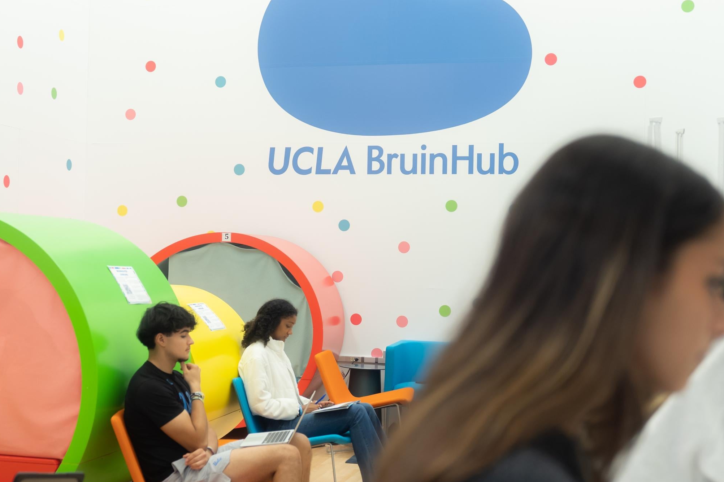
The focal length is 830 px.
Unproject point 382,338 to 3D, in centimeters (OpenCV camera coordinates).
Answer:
(16, 79, 671)

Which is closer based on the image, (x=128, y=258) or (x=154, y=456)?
(x=154, y=456)

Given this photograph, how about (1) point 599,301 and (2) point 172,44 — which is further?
(2) point 172,44

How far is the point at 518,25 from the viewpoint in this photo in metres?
6.63

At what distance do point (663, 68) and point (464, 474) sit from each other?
629cm

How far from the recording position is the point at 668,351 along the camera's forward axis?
804mm

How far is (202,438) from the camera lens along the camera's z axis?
12.1 feet

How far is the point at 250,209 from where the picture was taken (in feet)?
22.8

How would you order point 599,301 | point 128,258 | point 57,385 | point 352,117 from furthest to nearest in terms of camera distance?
point 352,117, point 128,258, point 57,385, point 599,301

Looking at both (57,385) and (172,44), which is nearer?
(57,385)

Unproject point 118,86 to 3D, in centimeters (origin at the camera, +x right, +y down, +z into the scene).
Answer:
(-210, -133, 713)

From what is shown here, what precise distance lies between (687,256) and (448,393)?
0.27 metres

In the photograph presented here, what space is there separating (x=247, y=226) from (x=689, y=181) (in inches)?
247

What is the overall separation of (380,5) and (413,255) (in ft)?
6.76

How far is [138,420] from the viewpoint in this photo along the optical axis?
3.62 metres

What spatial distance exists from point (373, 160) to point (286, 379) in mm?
2460

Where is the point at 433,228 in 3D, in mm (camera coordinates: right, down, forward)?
(571, -96, 6674)

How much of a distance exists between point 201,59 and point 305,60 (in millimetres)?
894

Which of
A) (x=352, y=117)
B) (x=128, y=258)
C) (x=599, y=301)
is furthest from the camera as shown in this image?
(x=352, y=117)

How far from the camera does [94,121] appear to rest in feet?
23.5

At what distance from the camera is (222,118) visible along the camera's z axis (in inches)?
276

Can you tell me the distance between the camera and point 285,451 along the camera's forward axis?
3.79m

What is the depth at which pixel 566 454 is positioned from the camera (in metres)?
0.76
